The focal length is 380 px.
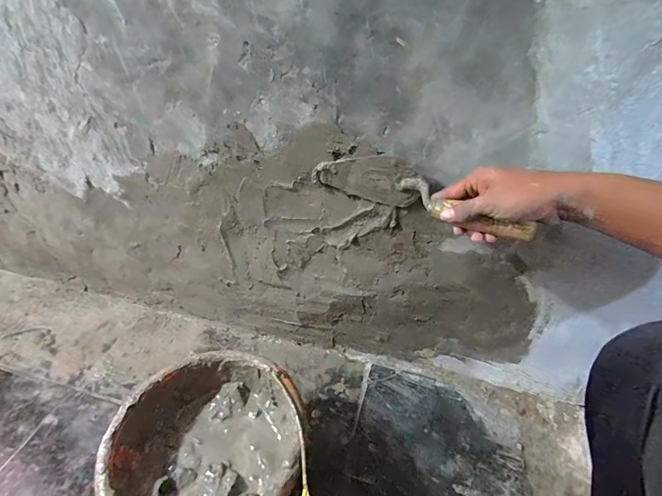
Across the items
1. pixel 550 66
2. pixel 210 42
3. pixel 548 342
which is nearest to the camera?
pixel 550 66

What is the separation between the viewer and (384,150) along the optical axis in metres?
0.544

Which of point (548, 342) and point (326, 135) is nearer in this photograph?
point (326, 135)

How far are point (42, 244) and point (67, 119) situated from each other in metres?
0.482

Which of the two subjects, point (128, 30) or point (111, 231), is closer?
point (128, 30)

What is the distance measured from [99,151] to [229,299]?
15.76 inches

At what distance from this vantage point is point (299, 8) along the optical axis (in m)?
0.461

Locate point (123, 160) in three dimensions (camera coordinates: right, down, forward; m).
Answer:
(-0.396, -0.167, 0.728)

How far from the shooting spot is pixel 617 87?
0.416m

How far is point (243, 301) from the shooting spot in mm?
867

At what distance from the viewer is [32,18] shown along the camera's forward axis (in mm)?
595

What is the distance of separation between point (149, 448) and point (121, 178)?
50.0 centimetres

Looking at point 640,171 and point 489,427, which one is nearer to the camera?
point 640,171

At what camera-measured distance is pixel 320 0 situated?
44.8 centimetres

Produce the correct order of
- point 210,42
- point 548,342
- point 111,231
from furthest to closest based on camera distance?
point 111,231 → point 548,342 → point 210,42

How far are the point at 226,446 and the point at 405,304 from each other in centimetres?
39.3

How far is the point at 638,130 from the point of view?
43.4cm

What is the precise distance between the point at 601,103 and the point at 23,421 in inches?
44.81

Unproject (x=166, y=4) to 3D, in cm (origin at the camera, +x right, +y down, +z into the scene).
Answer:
(-22.4, -33.1, 51.7)

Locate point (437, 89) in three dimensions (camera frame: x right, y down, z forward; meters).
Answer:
(0.133, -0.198, 0.476)

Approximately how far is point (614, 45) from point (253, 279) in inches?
26.89

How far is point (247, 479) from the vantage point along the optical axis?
57.3cm

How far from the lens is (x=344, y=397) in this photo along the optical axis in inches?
31.12
